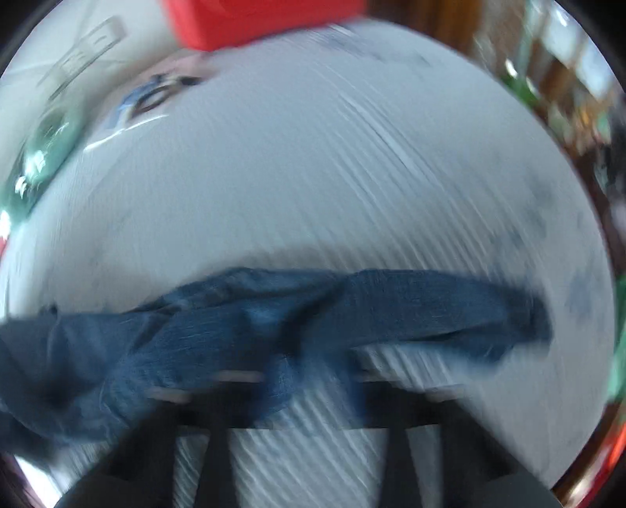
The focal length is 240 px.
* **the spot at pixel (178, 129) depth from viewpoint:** 0.211 m
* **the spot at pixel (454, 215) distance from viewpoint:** 0.158 m
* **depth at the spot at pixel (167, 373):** 0.125 m
